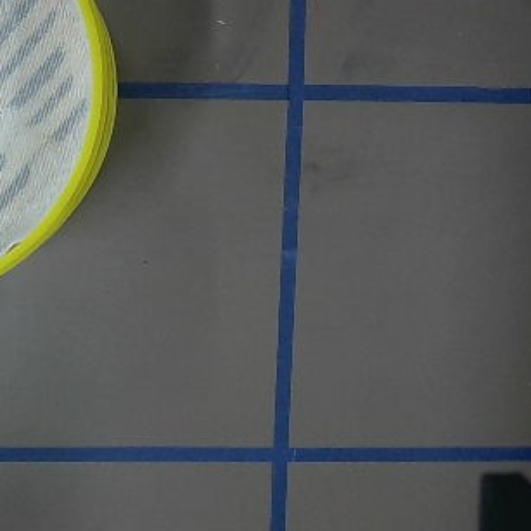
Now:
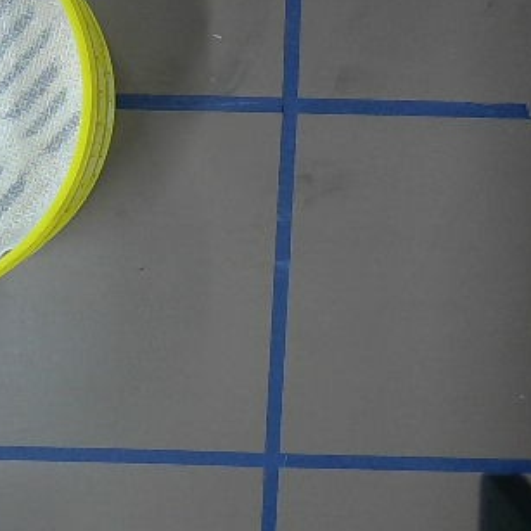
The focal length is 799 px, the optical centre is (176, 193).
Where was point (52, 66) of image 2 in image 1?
[58, 51]
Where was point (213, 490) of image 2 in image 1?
[221, 487]
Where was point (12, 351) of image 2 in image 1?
[13, 350]
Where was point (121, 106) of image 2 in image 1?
[124, 95]
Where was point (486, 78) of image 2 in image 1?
[494, 63]
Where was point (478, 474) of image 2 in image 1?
[483, 469]
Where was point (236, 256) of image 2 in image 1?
[242, 248]
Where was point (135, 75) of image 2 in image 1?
[137, 62]
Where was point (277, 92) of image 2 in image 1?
[283, 79]
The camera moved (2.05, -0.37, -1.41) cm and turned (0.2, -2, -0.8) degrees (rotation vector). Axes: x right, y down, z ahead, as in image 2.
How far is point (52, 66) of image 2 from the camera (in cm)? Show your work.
Match in image 1: (58, 51)
Lens distortion: small
Without the rotation = (58, 51) rotated by (-0.2, 2, 0.8) degrees = (88, 53)
Parallax in x = 88 − 52 = 36 px
Pixels from centre = 88 − 176 = -88 px
Depth = (focal length × move right − pixels from centre × move ahead) / parallax = (799 × 2.05 − (-88) × (-1.41)) / 36 = (1637.95 − 124.08) / 36 = 1513.87 / 36 = 42.1 cm
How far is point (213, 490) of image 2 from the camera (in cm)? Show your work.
Match in image 1: (221, 487)
Lens distortion: small
Without the rotation = (221, 487) rotated by (-0.2, 2, 0.8) degrees = (245, 492)
Parallax in x = 245 − 213 = 32 px
Pixels from centre = 245 − 176 = 69 px
Depth = (focal length × move right − pixels from centre × move ahead) / parallax = (799 × 2.05 − 69 × (-1.41)) / 32 = (1637.95 − (-97.29)) / 32 = 1735.24 / 32 = 54.2 cm
